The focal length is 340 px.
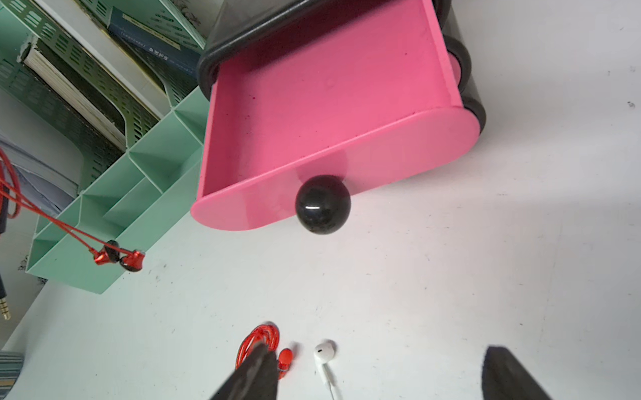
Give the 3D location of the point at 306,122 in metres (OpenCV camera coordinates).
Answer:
(-0.008, -0.053, 0.246)

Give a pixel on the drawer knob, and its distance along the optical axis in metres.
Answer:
[322,204], 0.183 metres

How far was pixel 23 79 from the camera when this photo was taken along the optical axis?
1.924ft

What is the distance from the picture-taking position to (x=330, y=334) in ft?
0.995

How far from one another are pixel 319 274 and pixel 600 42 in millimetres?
343

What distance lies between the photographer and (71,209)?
1.677 ft

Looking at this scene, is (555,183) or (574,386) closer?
(574,386)

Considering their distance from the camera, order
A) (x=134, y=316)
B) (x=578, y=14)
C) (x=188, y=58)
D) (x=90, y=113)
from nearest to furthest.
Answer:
(x=578, y=14), (x=134, y=316), (x=90, y=113), (x=188, y=58)

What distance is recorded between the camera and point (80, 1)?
0.518 meters

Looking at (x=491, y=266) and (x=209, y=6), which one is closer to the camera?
(x=491, y=266)

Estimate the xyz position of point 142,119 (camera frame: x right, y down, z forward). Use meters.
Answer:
(-0.295, -0.131, 0.621)

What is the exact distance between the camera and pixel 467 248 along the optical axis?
0.266 metres

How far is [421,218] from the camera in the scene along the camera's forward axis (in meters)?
0.303

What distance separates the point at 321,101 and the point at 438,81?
0.090 meters

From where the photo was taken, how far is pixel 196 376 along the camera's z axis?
36.8 centimetres

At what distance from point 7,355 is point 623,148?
76.4cm

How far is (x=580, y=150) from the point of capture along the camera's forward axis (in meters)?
0.247

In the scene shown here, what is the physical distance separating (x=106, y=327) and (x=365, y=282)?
368 millimetres
